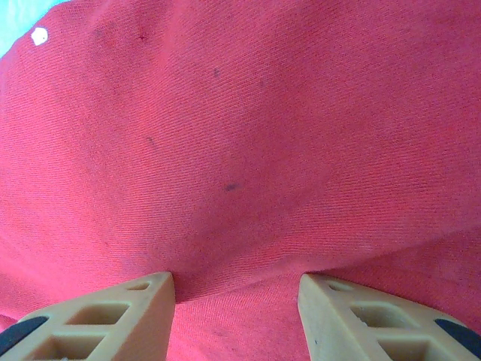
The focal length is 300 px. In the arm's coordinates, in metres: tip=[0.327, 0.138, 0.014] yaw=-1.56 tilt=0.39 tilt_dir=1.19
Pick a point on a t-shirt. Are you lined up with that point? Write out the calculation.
T-shirt: pixel (239, 147)
Going straight down, the gripper lands at: (240, 285)
Gap right in the picture ≈ 0.001 m
Gap up in the picture ≈ 0.045 m
Picture right, in the arm's axes = (cos(yaw), sin(yaw)) = (cos(-1.56), sin(-1.56)) = (0.011, -1.000)
Picture up, in the arm's axes = (-sin(yaw), cos(yaw)) = (1.000, 0.011)
Move = gap right · picture right + gap up · picture up = 0.001 · (0.011, -1.000) + 0.045 · (1.000, 0.011) = (0.045, -0.001) m
Target = tip + move = (0.327, 0.138) + (0.045, -0.001) = (0.372, 0.137) m
Distance to move = √(0.045² + (-0.001)²) = 0.045 m
Lined up (within 0.02 m)? 0.045 ≥ 0.02, so no
